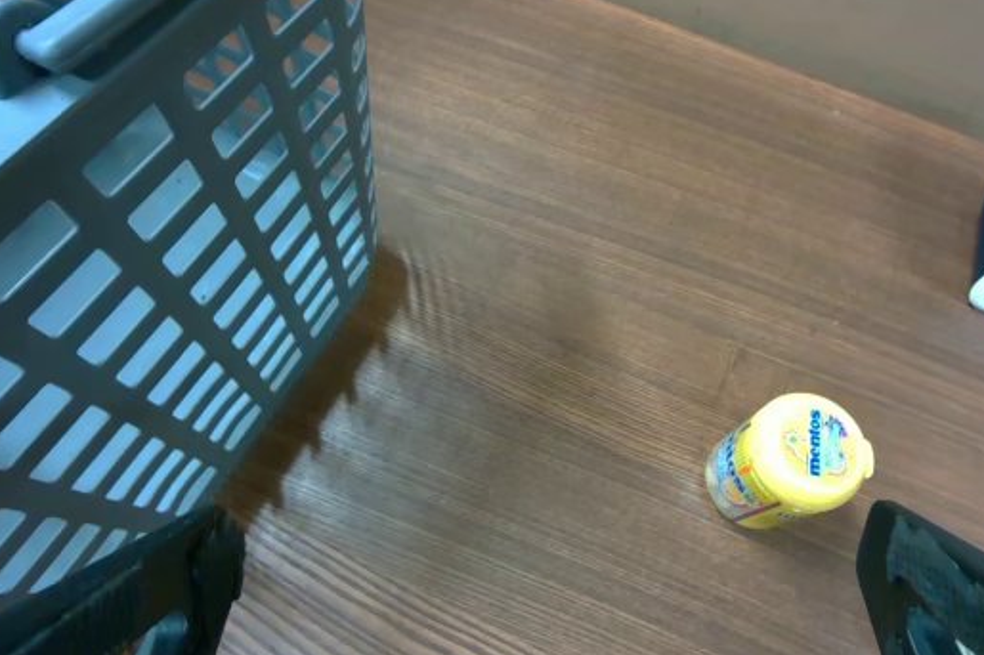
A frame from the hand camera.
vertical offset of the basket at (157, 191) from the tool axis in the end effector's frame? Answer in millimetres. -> The up/down offset of the basket at (157, 191) from the tool axis, in gripper coordinates, is 26 millimetres up.
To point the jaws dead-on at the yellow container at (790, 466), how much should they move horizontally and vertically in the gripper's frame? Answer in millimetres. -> The in-plane displacement from the gripper axis to the yellow container at (790, 466) amounts to 112 millimetres right and 118 millimetres down.
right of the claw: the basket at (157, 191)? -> Nope
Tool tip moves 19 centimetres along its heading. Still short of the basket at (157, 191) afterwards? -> Nope
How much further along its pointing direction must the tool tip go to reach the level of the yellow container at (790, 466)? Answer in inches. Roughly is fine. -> It's 6 inches.
